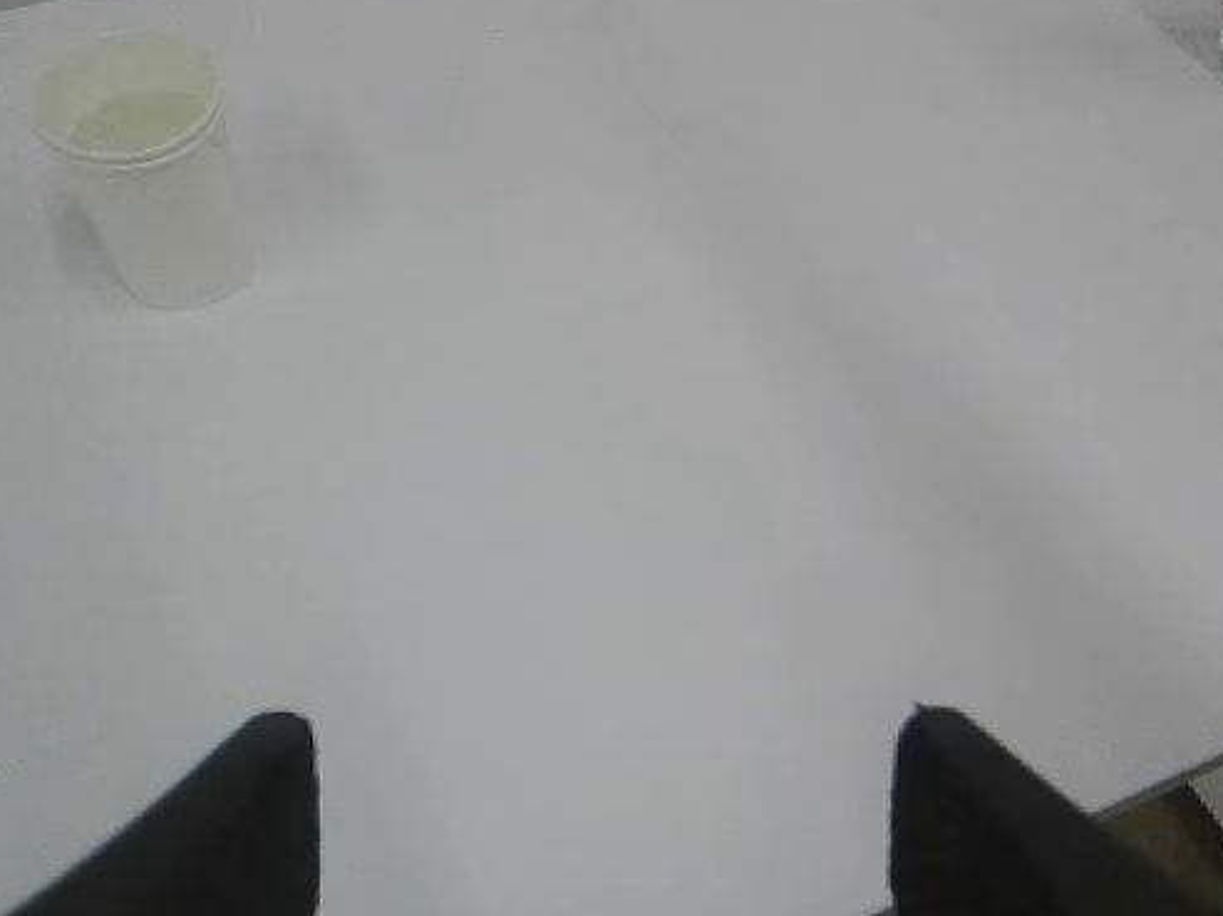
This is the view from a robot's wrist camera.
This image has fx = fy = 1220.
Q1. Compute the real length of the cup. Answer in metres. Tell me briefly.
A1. Judging from the image, the cup is about 0.102 meters long.

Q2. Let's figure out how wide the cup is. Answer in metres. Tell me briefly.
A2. The cup is approximately 0.056 meters in width.

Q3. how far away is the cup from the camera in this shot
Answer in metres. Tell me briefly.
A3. The cup has a depth from the camera of 0.467 meters.

